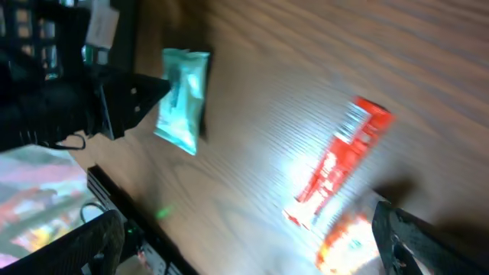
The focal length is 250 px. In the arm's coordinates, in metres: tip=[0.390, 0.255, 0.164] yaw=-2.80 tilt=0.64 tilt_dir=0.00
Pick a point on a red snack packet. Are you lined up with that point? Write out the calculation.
Red snack packet: at (367, 121)
Where the gripper would land if lowered straight down: (347, 140)
Error right in the image ≈ 0.016 m
Error up in the image ≈ 0.019 m
Image right, in the arm's axes = (cos(yaw), sin(yaw)) = (cos(-2.80), sin(-2.80)) = (-0.942, -0.335)
Image up, in the arm's axes = (-sin(yaw), cos(yaw)) = (0.335, -0.942)
Move = error right * image right + error up * image up = 0.016 * (-0.942, -0.335) + 0.019 * (0.335, -0.942) = (-0.009, -0.023) m
Goal = tip + move = (0.390, 0.255) + (-0.009, -0.023) = (0.381, 0.232) m
Length of the move = sqrt((-0.009)^2 + (-0.023)^2) = 0.025 m
Lined up (within 0.02 m)? 0.025 >= 0.02, so no
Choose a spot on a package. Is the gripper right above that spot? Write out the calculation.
Package: at (184, 63)
Where the gripper would land if lowered straight down: (347, 140)
Error right in the image ≈ -0.201 m
Error up in the image ≈ 0.075 m
Image right, in the arm's axes = (cos(yaw), sin(yaw)) = (cos(-2.80), sin(-2.80)) = (-0.942, -0.335)
Image up, in the arm's axes = (-sin(yaw), cos(yaw)) = (0.335, -0.942)
Move = error right * image right + error up * image up = -0.201 * (-0.942, -0.335) + 0.075 * (0.335, -0.942) = (0.214, -0.003) m
Goal = tip + move = (0.390, 0.255) + (0.214, -0.003) = (0.604, 0.252) m
Length of the move = sqrt(0.214^2 + (-0.003)^2) = 0.214 m
Lined up (within 0.02 m)? 0.214 >= 0.02, so no
